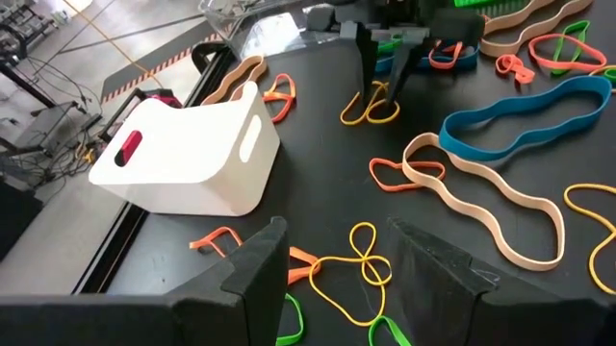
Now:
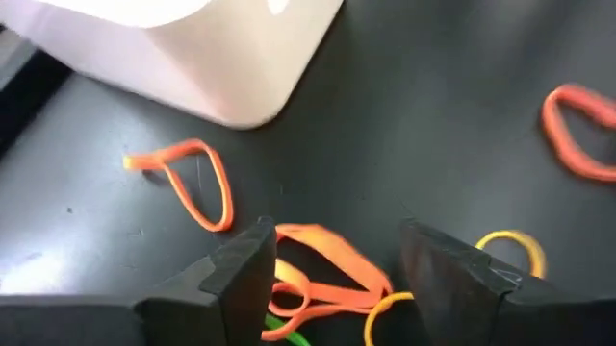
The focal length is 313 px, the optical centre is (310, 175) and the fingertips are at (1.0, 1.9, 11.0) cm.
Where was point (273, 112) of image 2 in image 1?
[257, 203]
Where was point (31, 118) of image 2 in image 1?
[132, 241]
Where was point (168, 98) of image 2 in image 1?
[204, 212]
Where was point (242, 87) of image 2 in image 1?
[239, 196]
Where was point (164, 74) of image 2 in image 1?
[205, 199]
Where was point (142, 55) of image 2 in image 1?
[196, 193]
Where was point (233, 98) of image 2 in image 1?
[237, 201]
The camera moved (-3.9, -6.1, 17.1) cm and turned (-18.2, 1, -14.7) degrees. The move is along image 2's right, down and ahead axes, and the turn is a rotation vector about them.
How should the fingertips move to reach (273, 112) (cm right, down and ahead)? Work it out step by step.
Same point in image 1: (257, 203)
Lens distortion: small
With the camera's turn undone = (257, 203) rotated by (18.2, -1, 14.7) degrees = (257, 87)
Shift in y = 87 - 112 = -25 px
Pixels from centre = 87 - 175 = -88 px
Depth = (focal length * move down - pixels from centre * move ahead) / shift = (313 * (-6.1) - (-88) * 17.1) / (-25) = (-1909.3 - (-1504.8)) / (-25) = -404.5 / (-25) = 16.2 cm
Right of the camera = (x - centre x) * depth / focal length = (273 - 310) * 16.2 / 313 = -1.9 cm
Down from the camera = (y - centre y) * depth / focal length = (112 - 175) * 16.2 / 313 = -3.3 cm
From the fingertips = (right, down, depth) - fingertips = (-1.9, -3.3, 16.2) - (1.0, 1.9, 11.0) = (-2.9, -5.2, 5.2) cm
Between the fingers? no
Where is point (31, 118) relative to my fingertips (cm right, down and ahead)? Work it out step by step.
Same point in image 1: (132, 241)
Lens distortion: small
With the camera's turn undone = (132, 241) rotated by (18.2, -1, 14.7) degrees = (125, 93)
Shift in x = 125 - 31 = 94 px
Pixels from centre = 125 - 310 = -185 px
Depth = (focal length * move right - pixels from centre * move ahead) / shift = (313 * (-3.9) - (-185) * 17.1) / 94 = (-1220.7 - (-3163.5)) / 94 = 1942.8 / 94 = 20.7 cm
Right of the camera: about -18.8 cm
Down from the camera: about -3.8 cm
From the fingertips = (right, down, depth) - fingertips = (-18.8, -3.8, 20.7) - (1.0, 1.9, 11.0) = (-19.8, -5.7, 9.7) cm
Between the fingers? no
